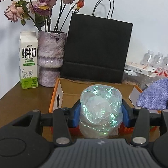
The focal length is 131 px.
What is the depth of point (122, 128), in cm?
33.9
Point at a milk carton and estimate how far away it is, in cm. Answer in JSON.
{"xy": [28, 61], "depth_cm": 46.9}
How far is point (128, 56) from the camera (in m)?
0.67
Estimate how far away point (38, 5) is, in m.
0.36
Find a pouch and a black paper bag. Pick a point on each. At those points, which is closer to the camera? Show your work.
Pouch: pixel (160, 95), depth ≈ 18.7 cm
Black paper bag: pixel (98, 51), depth ≈ 53.2 cm
Comparison: 18.7 < 53.2
Closer to the camera: pouch
